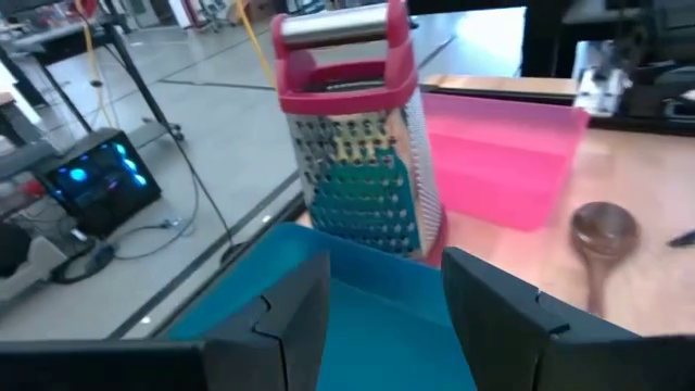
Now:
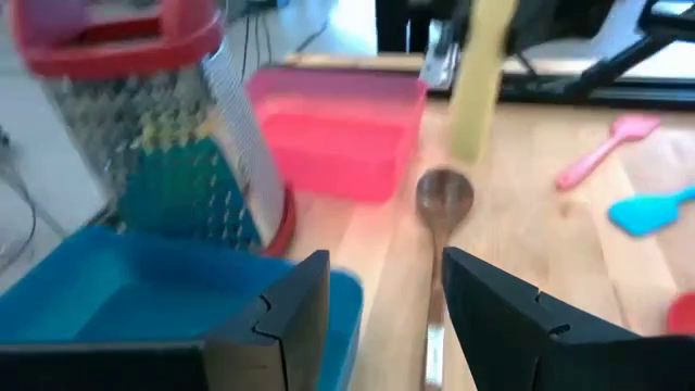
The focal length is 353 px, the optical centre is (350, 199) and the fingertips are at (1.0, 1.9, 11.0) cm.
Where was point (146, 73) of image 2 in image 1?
[368, 110]
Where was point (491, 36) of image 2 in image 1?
out of view
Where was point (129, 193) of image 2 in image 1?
[324, 200]
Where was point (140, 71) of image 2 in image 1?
[365, 109]
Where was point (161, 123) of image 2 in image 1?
[365, 148]
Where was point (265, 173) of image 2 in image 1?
[431, 193]
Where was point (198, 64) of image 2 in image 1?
[404, 103]
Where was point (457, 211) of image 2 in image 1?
[619, 247]
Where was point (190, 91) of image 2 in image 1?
[395, 124]
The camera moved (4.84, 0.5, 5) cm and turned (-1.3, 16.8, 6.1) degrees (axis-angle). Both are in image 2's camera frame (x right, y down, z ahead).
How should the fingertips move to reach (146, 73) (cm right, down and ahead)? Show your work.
Match in image 1: (368, 110)
Lens distortion: small
Without the rotation = (368, 110) rotated by (1.3, -16.8, -6.1) degrees = (252, 103)
Disparity in x = 252 - 146 = 106 px
Pixels from centre = 252 - 350 = -98 px
Depth = (focal length * move right - pixels from centre * move ahead) / disparity = (353 * 4.84 - (-98) * 5) / 106 = (1708.52 - (-490)) / 106 = 2198.52 / 106 = 20.7 cm
Right of the camera: about -12.1 cm
Down from the camera: about -7.5 cm
From the fingertips = (right, down, depth) - fingertips = (-12.1, -7.5, 20.7) - (1.0, 1.9, 11.0) = (-13.1, -9.4, 9.7) cm
Would closing now pinch that exact spot? no
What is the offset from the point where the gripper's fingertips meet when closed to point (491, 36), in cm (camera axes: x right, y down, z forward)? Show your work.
Match in image 1: out of view, so can't triangulate
Estimated depth: about 13.5 cm
Right of the camera = (x - centre x) * depth / focal length = (491 - 350) * 13.5 / 353 = 5.4 cm
Down from the camera = (y - centre y) * depth / focal length = (36 - 199) * 13.5 / 353 = -6.2 cm
From the fingertips = (right, down, depth) - fingertips = (5.4, -6.2, 13.5) - (1.0, 1.9, 11.0) = (4.4, -8.1, 2.5) cm
Would closing now pinch that exact spot? no
